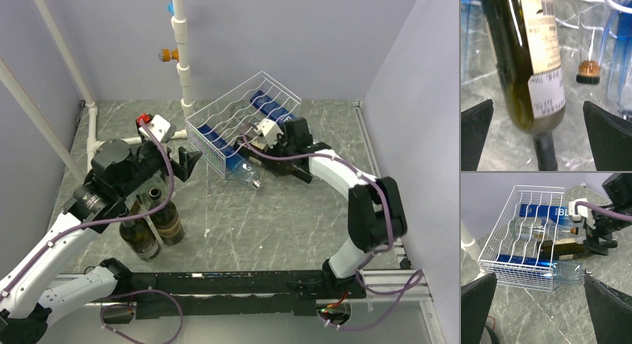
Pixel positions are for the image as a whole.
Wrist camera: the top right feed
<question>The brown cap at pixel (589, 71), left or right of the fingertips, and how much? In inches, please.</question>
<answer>2.3 inches to the right.</answer>
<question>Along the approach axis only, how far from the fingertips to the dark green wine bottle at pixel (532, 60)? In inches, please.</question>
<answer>1.2 inches.</answer>
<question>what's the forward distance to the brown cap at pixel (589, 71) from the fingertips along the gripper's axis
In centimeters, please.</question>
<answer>4.8 centimeters.</answer>
